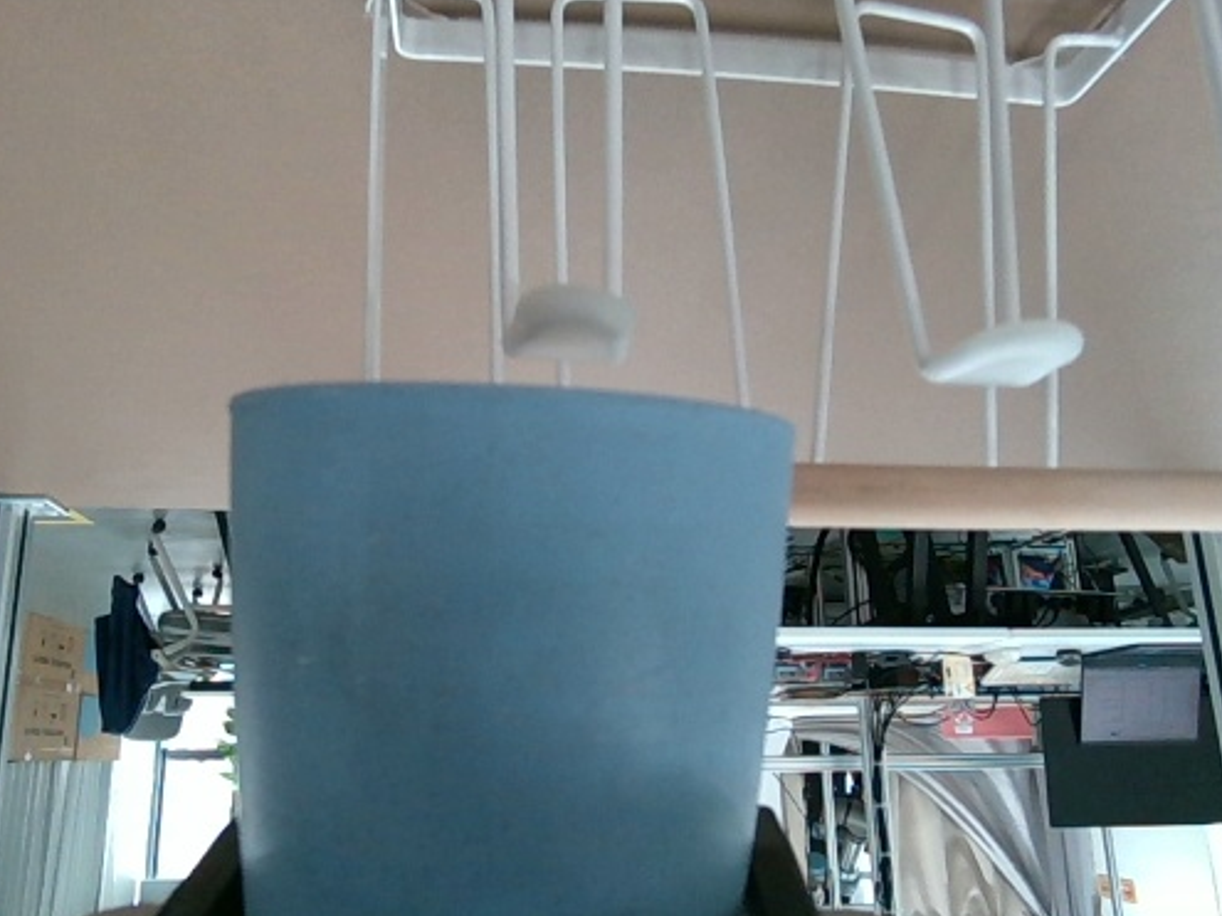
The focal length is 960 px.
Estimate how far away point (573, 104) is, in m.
0.34
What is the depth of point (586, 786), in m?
0.10
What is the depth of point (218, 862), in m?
0.13
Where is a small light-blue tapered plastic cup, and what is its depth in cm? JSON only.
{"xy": [512, 591], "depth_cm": 9.7}
